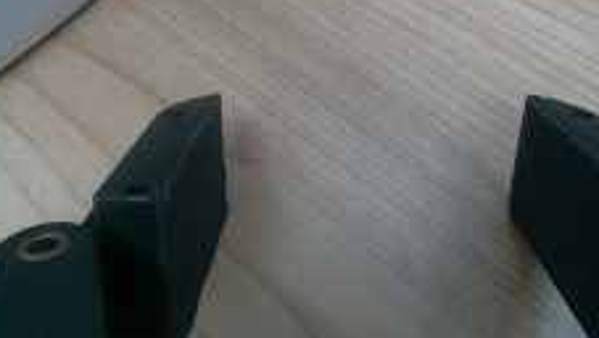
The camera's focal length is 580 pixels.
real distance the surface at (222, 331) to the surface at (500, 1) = 94 millimetres
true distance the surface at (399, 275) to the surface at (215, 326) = 33 millimetres
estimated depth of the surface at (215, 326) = 102 millimetres
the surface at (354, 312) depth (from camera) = 102 millimetres
